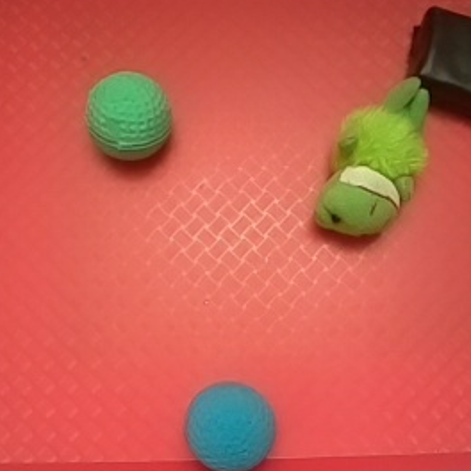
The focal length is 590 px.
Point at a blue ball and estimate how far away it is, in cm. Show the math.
Pixel: (231, 429)
Edges: (186, 428), (275, 428)
Span in the image = 275 − 186 = 89 px
Physical span ≈ 4.0 cm
Distance from the camera = focal length × physical span / span in the image = 590 × 4.0 / 89 = 26.5 cm
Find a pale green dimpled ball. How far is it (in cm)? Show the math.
Pixel: (131, 118)
Edges: (129, 72), (129, 161)
Span in the image = 161 − 72 = 89 px
Physical span ≈ 4.3 cm
Distance from the camera = focal length × physical span / span in the image = 590 × 4.3 / 89 = 28.5 cm
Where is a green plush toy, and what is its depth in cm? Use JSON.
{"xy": [371, 175], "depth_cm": 26.8}
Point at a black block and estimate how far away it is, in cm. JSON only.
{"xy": [464, 61], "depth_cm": 28.8}
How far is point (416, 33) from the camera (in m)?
0.31
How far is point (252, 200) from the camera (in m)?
0.30
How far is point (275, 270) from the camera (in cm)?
30.2
